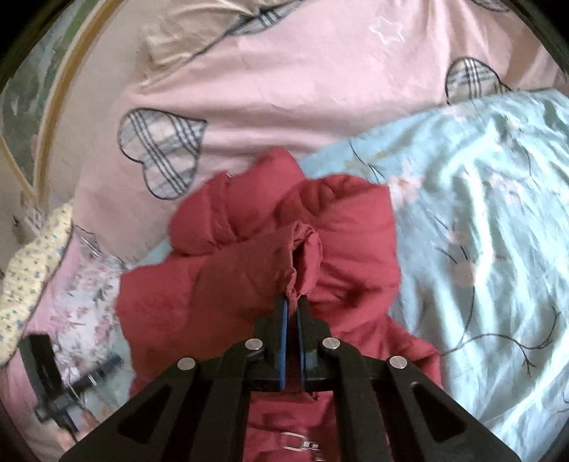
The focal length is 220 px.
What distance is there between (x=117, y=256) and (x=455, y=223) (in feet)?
2.803

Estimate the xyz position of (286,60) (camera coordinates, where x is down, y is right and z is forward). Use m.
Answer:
(-0.267, -0.003, 0.238)

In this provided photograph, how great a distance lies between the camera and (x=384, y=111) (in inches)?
10.57

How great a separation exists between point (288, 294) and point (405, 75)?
35.4 cm

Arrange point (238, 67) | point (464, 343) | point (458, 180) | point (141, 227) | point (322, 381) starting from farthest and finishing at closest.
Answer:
1. point (141, 227)
2. point (238, 67)
3. point (458, 180)
4. point (464, 343)
5. point (322, 381)

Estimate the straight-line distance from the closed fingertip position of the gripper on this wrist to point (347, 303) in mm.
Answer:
55

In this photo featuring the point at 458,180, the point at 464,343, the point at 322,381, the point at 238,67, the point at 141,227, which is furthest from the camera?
the point at 141,227

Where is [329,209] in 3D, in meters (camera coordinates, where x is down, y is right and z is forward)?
(-0.030, 0.035, 0.188)

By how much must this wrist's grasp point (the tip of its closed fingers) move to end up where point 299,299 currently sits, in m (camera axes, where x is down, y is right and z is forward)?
(-0.006, 0.005, -0.013)

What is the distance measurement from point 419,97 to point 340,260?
0.996 feet

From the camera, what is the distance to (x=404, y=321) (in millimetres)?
166

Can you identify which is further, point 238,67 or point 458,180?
point 238,67

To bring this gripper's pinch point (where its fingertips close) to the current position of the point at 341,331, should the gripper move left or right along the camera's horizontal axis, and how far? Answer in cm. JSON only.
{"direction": "right", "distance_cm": 3.6}

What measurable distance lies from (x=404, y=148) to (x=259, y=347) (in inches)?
11.44

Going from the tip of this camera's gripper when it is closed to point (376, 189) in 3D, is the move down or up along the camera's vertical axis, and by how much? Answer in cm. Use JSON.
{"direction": "up", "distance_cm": 8.8}

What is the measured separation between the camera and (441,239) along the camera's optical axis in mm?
181

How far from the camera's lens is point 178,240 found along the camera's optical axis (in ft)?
1.156

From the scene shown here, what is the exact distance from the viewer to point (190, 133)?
305 millimetres

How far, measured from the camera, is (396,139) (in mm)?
261

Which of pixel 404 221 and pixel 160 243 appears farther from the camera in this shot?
pixel 160 243

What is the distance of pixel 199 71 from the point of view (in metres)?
0.246

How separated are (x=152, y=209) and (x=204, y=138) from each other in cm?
21.4

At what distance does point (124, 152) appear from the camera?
1.047 feet

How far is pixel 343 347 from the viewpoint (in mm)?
74

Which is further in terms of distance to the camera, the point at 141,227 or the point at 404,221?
the point at 141,227

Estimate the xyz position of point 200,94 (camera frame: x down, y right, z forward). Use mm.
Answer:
(-233, -139, 264)

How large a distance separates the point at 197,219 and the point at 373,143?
0.298 metres
